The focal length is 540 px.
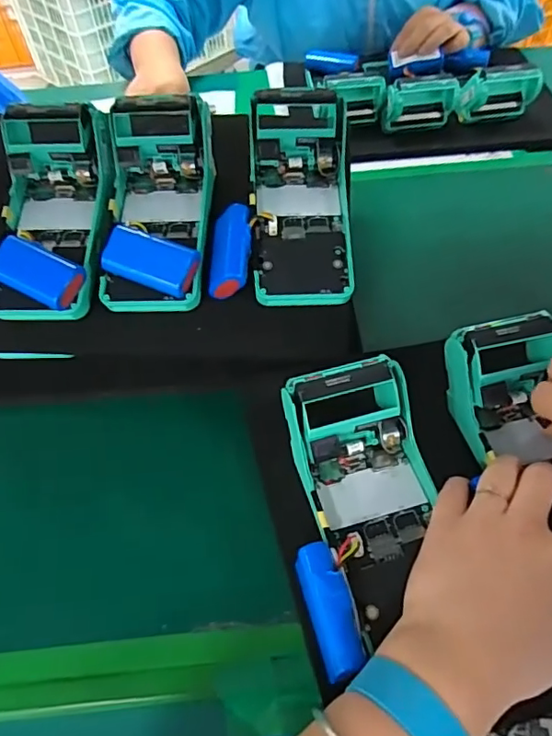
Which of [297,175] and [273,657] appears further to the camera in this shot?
[297,175]

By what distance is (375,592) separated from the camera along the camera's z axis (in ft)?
1.02

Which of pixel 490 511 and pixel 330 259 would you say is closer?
pixel 490 511

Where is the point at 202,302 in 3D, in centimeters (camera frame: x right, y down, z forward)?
(-5.6, -5.0, 41.4)

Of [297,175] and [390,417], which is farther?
[297,175]

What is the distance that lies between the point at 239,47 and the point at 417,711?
3.331 feet

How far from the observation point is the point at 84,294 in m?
0.41

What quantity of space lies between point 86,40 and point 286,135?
1699 mm

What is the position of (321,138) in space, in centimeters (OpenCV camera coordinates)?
(3.6, -18.0, 42.7)

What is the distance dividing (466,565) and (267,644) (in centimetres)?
12.5

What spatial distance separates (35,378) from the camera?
1.501ft

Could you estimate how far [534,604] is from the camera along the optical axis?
0.26 metres

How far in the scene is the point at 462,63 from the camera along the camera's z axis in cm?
70.3

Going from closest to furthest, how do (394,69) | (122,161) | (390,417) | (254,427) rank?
(390,417)
(254,427)
(122,161)
(394,69)

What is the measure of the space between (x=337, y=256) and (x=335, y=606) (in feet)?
0.81

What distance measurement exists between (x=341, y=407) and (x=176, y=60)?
1.860 ft

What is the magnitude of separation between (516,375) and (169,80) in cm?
55.0

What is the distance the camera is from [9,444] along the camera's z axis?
0.45m

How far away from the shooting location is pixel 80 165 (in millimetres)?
435

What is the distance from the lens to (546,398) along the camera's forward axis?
1.089ft

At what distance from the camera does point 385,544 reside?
327 mm

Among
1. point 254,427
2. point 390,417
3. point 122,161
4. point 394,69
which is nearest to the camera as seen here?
point 390,417

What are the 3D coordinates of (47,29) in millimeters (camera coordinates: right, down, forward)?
(-763, -1128, 1811)
